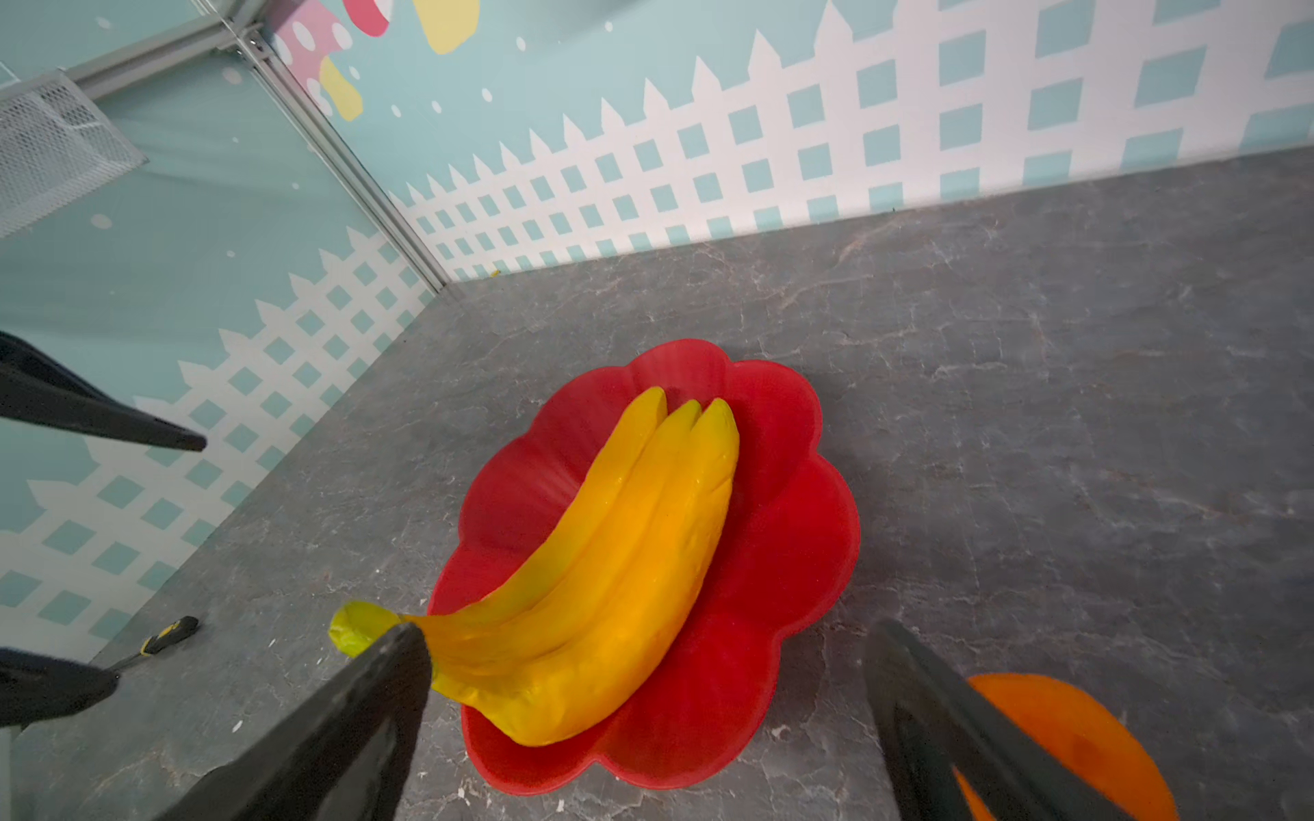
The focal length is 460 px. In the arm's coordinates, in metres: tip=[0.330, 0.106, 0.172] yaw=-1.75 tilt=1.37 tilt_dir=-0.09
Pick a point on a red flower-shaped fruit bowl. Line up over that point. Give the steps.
Red flower-shaped fruit bowl: at (681, 728)
Spot straight below the gripper: (794, 817)
Error right in the picture ≈ -0.035 m
Error up in the picture ≈ 0.025 m
Picture right, in the arm's axes = (cos(yaw), sin(yaw)) = (cos(-1.75), sin(-1.75)) = (-0.178, -0.984)
Picture up, in the arm's axes = (-sin(yaw), cos(yaw)) = (0.984, -0.178)
Move = error right × picture right + error up × picture up = -0.035 × (-0.178, -0.984) + 0.025 × (0.984, -0.178) = (0.031, 0.030) m
Target = tip + move = (0.330, 0.106) + (0.031, 0.030) = (0.361, 0.136) m
Distance to move = √(0.031² + 0.030²) = 0.043 m
Lined up before the move (within 0.02 m)? 0.043 ≥ 0.02, so no
